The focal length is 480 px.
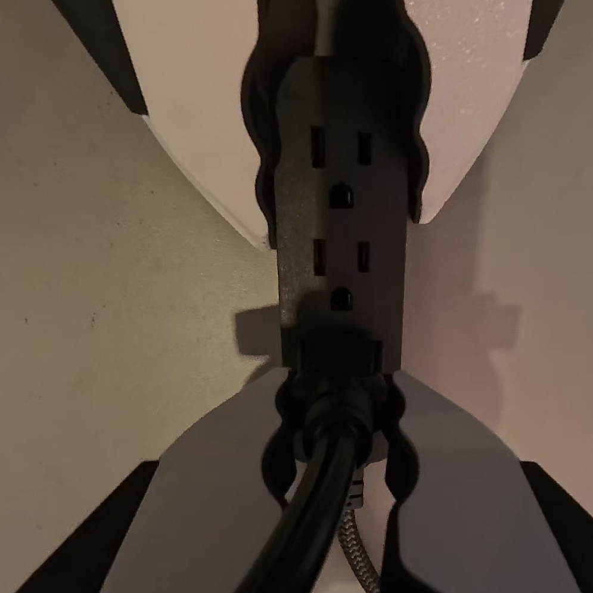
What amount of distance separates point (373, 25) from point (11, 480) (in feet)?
0.659

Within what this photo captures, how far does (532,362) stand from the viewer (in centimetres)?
17.3

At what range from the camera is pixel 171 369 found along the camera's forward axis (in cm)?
17.8

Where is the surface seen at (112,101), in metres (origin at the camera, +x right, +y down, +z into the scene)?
(-0.053, -0.054, 0.168)

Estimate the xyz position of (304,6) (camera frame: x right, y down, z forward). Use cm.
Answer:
(0.4, -8.0, 16.3)

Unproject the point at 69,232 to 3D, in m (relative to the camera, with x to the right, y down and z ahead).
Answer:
(-0.072, -0.017, 0.173)

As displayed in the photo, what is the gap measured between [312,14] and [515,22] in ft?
0.233

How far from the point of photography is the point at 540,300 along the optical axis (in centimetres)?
17.0

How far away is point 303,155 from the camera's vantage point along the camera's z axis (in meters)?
0.145

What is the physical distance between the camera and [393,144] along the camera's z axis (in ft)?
0.476

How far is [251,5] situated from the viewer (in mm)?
106

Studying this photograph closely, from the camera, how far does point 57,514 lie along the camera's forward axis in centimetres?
18.6

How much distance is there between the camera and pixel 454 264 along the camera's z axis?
0.170m

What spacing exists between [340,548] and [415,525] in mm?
132

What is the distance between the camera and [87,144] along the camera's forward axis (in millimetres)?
170
